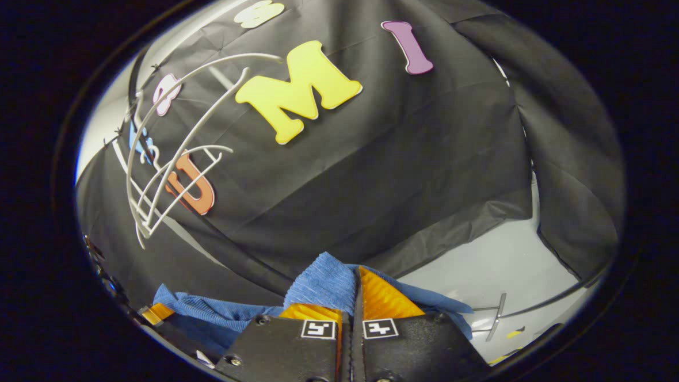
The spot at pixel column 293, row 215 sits 73.4 cm from the camera.
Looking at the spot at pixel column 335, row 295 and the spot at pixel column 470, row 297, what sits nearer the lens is the spot at pixel column 335, row 295.
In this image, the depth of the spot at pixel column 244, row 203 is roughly 69.7 cm.
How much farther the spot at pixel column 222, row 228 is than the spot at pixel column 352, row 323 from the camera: 68.6 cm.
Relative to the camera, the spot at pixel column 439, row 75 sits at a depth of 47.4 cm.
